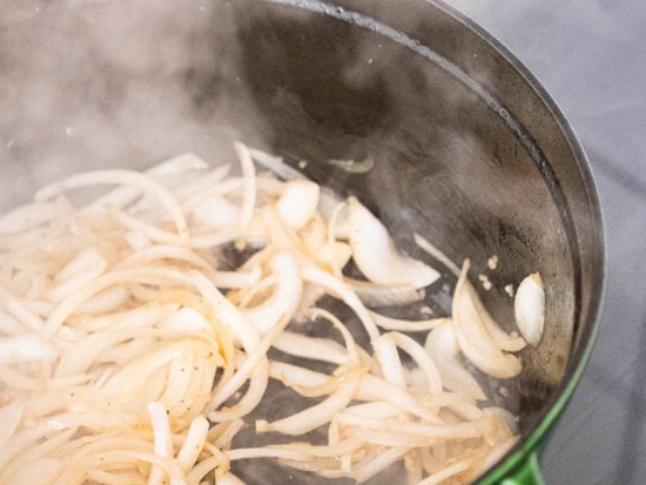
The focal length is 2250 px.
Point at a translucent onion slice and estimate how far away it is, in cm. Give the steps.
Location: (482, 334)
Opposite edges: (456, 283), (506, 377)
Apparent size = √((506 − 456)² + (377 − 283)²) = 106 px
Real size ≈ 3.4 cm
Depth = focal length × real size ÷ apparent size = 2250 × 3.4 ÷ 106 = 72.2 cm
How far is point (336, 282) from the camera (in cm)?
73.8
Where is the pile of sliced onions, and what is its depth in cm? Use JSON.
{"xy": [168, 368], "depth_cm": 71.2}
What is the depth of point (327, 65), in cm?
72.3
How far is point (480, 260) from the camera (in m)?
0.730
